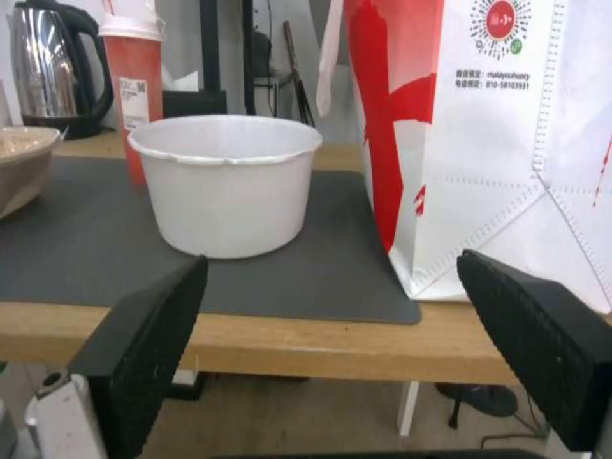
Quick one: depth of the red drink cup at pixel (132, 76)?
A. 0.302 metres B. 0.464 metres
Answer: B
Quick one: depth of point (219, 176)?
A. 0.166 metres B. 0.092 metres C. 0.535 metres D. 0.298 metres
Answer: D
Quick one: depth of the white round bowl at pixel (227, 182)?
A. 0.301 metres B. 0.492 metres
Answer: A
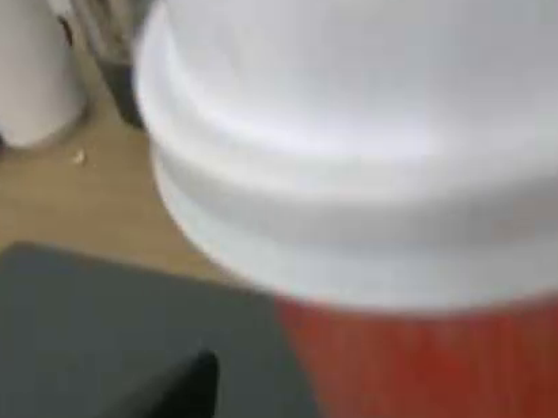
Quick one: depth of point (287, 249)?
A. 0.248 metres B. 0.063 metres C. 0.031 metres D. 0.125 metres
Answer: B
Quick one: depth of point (356, 395)?
A. 0.083 metres B. 0.027 metres C. 0.144 metres D. 0.047 metres
Answer: A
Quick one: depth of point (67, 274)?
A. 0.208 metres B. 0.424 metres
Answer: B
